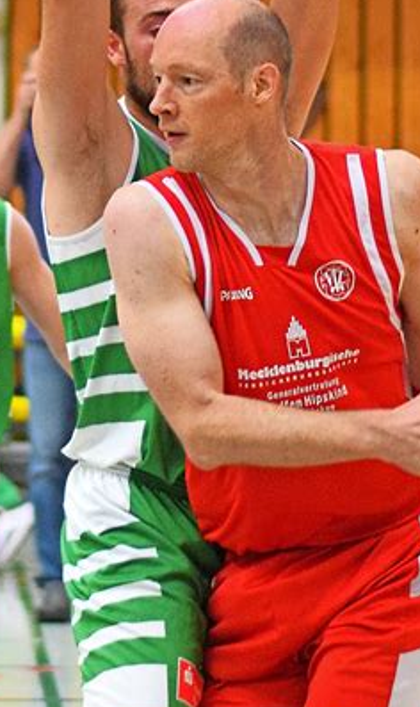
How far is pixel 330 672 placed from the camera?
585 cm

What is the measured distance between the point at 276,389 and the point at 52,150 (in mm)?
710

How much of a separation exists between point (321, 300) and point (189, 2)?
525 mm

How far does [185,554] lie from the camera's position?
6.09m

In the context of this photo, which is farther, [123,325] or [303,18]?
[303,18]

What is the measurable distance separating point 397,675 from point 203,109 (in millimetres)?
921

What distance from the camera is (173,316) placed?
560 centimetres

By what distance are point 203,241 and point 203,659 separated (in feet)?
2.44

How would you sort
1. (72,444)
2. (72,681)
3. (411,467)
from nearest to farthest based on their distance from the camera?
(411,467) → (72,444) → (72,681)

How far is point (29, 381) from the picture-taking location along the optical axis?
1468 cm

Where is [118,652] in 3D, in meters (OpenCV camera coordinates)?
(-0.14, 0.45, 5.88)

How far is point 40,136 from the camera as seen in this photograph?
6.24 metres

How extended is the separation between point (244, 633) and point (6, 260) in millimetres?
2845

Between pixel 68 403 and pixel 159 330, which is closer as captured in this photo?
pixel 159 330

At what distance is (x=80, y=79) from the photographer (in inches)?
241

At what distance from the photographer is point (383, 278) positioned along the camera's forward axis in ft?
19.3

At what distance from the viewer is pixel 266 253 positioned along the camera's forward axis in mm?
5787

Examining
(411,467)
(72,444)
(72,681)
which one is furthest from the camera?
(72,681)

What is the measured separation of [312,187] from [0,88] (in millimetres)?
17555

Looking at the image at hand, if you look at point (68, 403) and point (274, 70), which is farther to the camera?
point (68, 403)

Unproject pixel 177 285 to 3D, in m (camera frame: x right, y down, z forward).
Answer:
(-0.05, -0.10, 5.65)

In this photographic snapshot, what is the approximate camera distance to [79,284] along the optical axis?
619 cm

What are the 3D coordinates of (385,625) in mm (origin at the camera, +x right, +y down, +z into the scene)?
(267, 415, 5906)
